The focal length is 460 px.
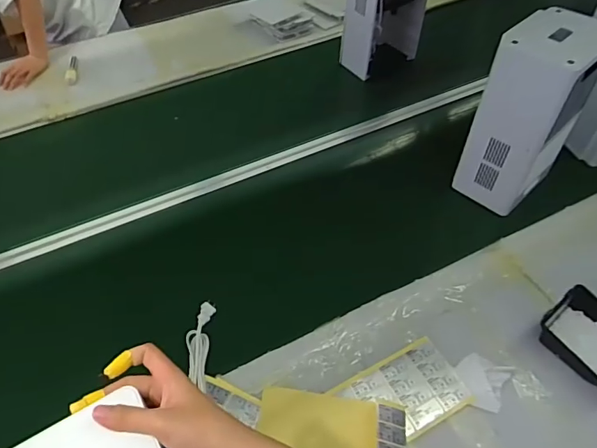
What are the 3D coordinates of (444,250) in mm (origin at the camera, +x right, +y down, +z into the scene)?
(332, 59, 1072)

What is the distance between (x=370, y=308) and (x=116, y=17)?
1.394 metres

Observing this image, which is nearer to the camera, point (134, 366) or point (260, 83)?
point (134, 366)

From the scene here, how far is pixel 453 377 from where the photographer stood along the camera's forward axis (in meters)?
0.759

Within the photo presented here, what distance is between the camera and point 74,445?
14.49 inches

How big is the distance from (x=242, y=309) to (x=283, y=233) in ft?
0.783

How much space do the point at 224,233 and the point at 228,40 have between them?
0.675 meters

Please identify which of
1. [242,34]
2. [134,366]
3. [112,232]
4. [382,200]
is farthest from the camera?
[242,34]

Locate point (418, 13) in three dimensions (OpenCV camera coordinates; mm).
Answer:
(330, -584, 1258)

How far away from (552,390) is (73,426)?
0.706 m

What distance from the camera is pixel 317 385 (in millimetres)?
749

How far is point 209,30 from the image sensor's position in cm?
142.5

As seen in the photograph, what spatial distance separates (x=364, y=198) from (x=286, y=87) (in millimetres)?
570

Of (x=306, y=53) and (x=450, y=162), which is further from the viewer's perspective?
(x=306, y=53)

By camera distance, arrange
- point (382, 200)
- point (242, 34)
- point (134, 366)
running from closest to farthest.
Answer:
point (134, 366), point (382, 200), point (242, 34)

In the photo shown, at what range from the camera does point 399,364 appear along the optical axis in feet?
2.540

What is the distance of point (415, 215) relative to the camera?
3.563 feet

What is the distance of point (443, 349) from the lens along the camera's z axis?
80.9 centimetres

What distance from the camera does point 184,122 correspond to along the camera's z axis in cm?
154.2

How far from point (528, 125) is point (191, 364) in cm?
72.1

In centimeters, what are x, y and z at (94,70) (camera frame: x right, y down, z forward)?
(-61.5, -46.3, 132.0)

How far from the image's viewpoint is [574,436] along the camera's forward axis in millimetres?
747

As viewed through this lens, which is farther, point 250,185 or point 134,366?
point 250,185
